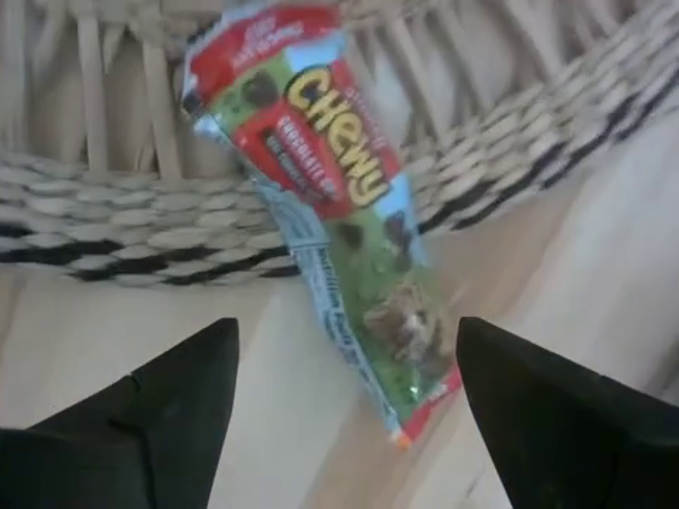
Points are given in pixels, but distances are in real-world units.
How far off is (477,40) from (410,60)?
20 mm

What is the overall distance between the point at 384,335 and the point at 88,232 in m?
0.09

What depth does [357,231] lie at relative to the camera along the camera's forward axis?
123 millimetres

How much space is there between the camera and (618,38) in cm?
13.9

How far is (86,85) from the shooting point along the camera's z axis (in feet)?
0.36

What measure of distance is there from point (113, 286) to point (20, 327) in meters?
0.03

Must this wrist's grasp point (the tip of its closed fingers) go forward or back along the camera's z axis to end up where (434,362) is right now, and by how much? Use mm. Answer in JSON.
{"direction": "forward", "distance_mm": 42}

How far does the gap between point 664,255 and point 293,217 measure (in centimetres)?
14.6

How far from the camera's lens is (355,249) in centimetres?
12.5

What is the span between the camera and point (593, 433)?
67 mm

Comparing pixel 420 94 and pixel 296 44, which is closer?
pixel 296 44

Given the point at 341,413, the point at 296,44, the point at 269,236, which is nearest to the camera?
the point at 296,44

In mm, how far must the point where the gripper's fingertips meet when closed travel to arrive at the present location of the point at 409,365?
45

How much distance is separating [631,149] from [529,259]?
48mm

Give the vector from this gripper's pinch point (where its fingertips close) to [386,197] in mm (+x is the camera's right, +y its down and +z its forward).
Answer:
(10, -34, 12)

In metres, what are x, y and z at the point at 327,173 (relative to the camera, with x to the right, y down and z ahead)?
(-0.003, -0.020, 0.115)

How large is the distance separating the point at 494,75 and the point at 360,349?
0.09 metres

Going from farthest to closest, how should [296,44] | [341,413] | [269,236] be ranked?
[341,413]
[269,236]
[296,44]

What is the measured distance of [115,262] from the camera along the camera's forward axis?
124mm

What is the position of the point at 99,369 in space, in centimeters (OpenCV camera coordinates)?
(-7.7, 3.7, 14.2)

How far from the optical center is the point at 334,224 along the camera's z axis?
0.398 ft

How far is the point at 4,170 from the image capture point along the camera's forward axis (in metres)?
0.11

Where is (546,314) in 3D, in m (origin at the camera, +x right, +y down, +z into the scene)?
(0.077, 0.022, 0.176)

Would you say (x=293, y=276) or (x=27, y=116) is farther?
(x=293, y=276)

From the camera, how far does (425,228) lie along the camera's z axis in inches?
5.63

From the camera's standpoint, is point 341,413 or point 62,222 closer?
point 62,222

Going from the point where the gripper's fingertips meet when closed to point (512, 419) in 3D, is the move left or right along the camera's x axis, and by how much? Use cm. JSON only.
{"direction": "right", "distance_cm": 3.0}
